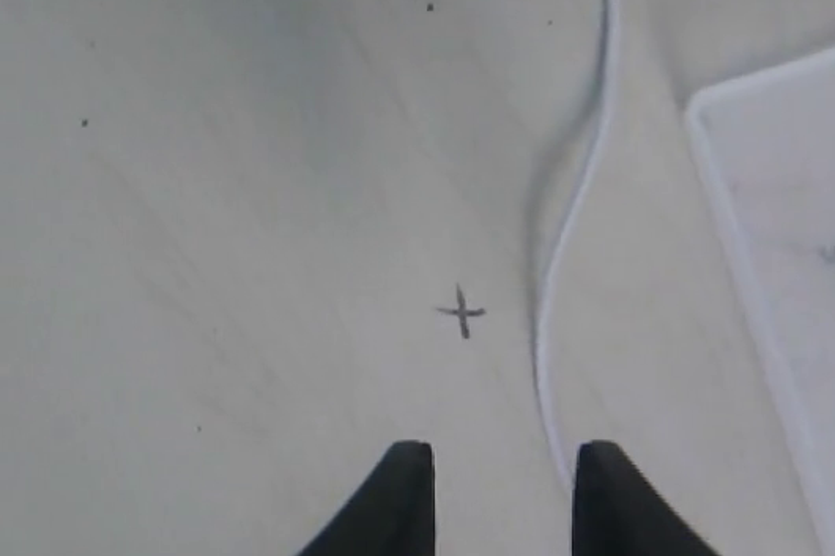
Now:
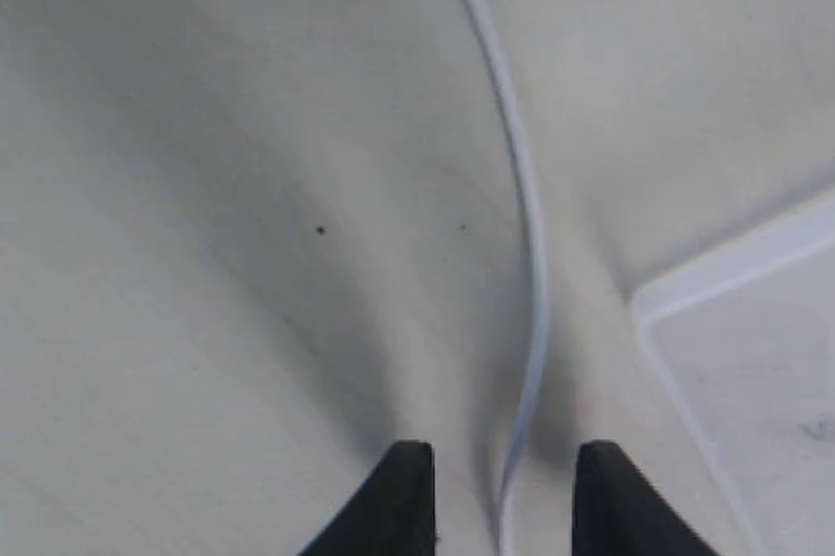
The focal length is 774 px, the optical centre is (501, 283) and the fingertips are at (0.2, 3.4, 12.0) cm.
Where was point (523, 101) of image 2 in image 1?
out of view
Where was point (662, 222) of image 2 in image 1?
[721, 41]
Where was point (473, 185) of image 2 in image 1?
out of view
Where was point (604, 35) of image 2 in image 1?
out of view
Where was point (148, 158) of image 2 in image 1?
out of view
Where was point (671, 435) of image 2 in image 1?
[703, 241]
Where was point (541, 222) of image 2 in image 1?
[617, 28]
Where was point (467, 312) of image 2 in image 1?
[541, 102]
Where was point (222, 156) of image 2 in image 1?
out of view
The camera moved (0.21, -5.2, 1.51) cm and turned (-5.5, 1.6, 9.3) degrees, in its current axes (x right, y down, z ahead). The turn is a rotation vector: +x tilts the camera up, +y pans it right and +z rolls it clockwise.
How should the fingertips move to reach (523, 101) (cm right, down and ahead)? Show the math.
Same point in image 1: out of view, so can't triangulate
Depth ≈ 11.6 cm
Right of the camera = (x - centre x) · depth / focal length = (523 - 501) · 11.6 / 774 = 0.3 cm
Down from the camera = (y - centre y) · depth / focal length = (101 - 283) · 11.6 / 774 = -2.7 cm
From the fingertips = (right, down, depth) - fingertips = (0.3, -2.7, 11.6) - (0.2, 3.4, 12.0) = (0.1, -6.1, -0.4) cm
Between the fingers? no
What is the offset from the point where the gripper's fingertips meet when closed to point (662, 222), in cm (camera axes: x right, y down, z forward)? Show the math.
Same point in image 1: (721, 41)
Lens distortion: small
With the camera's turn undone = (721, 41) rotated by (5.5, -1.6, -9.3) degrees = (656, -73)
Parallax in y = -73 - 222 = -295 px
Pixels from centre = -73 - 283 = -356 px
Depth = (focal length · move down - pixels from centre · move ahead) / parallax = (774 · (-5.2) - (-356) · 1.51) / (-295) = (-4024.8 - (-537.56)) / (-295) = -3487.24 / (-295) = 11.8 cm
Right of the camera = (x - centre x) · depth / focal length = (662 - 501) · 11.8 / 774 = 2.5 cm
Down from the camera = (y - centre y) · depth / focal length = (222 - 283) · 11.8 / 774 = -0.9 cm
From the fingertips = (right, down, depth) - fingertips = (2.5, -0.9, 11.8) - (0.2, 3.4, 12.0) = (2.3, -4.3, -0.2) cm
Between the fingers? no
